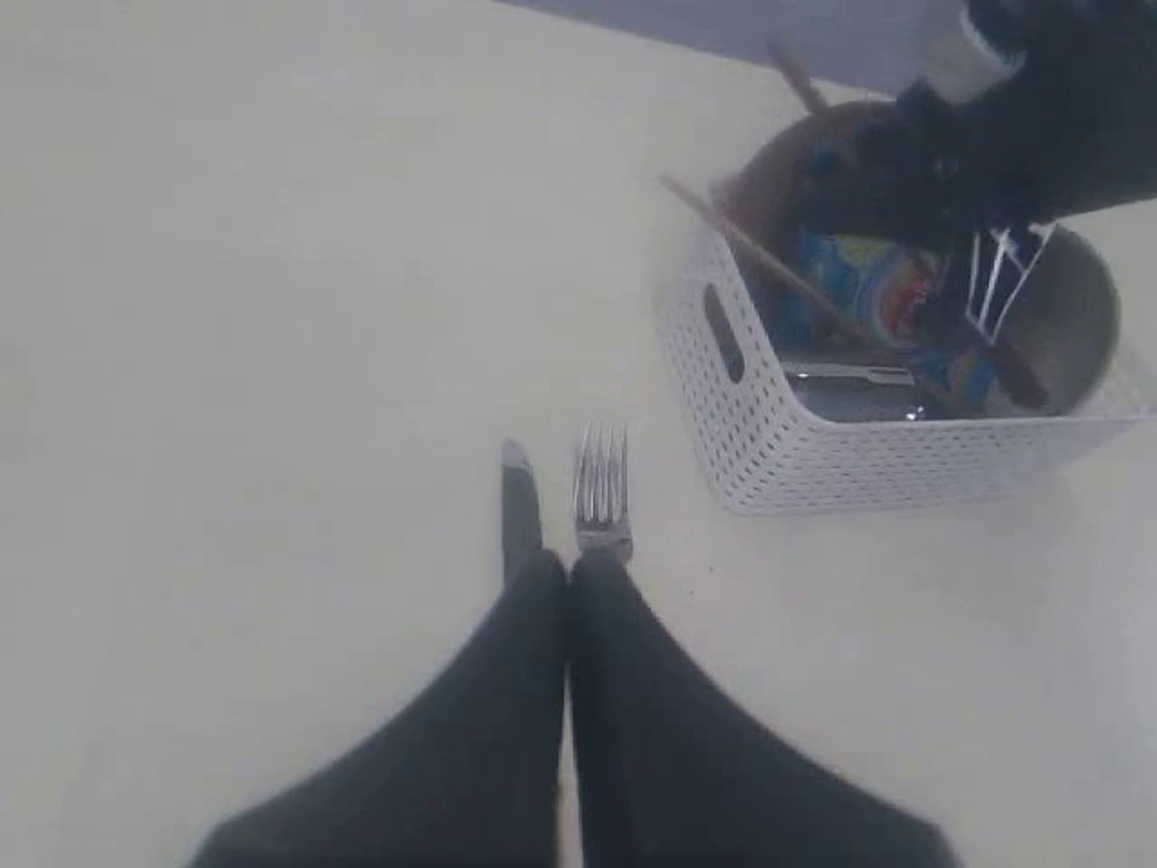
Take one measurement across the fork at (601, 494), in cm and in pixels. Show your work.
Real size ≈ 2.6 cm
Opposite edges: (574, 496), (627, 493)
Size in pixels = √((627 − 574)² + (496 − 493)²) = 53 px
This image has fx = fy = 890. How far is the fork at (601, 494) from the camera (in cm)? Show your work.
Distance from the camera = focal length × real size / size in pixels = 890 × 2.6 / 53 = 43.7 cm
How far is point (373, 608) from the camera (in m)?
0.348
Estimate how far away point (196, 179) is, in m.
0.444
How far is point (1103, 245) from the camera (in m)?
0.706
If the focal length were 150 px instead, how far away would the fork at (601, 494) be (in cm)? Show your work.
Distance from the camera = focal length × real size / size in pixels = 150 × 2.6 / 53 = 7.4 cm
